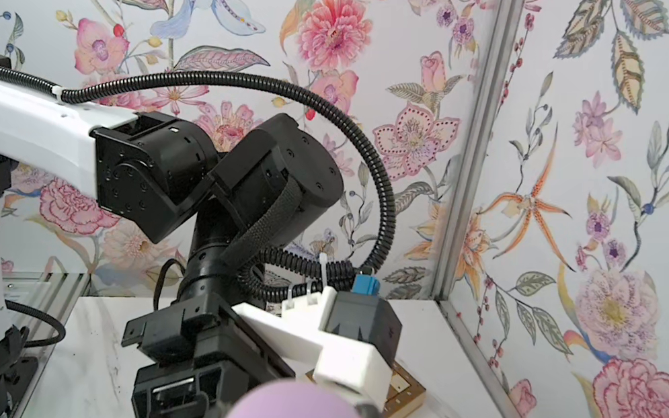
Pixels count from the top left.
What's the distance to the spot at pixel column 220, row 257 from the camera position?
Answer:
28.7 centimeters.
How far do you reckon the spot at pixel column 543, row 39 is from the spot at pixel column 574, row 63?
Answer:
8.2 centimeters.
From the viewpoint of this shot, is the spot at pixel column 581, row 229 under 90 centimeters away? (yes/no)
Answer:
Yes.
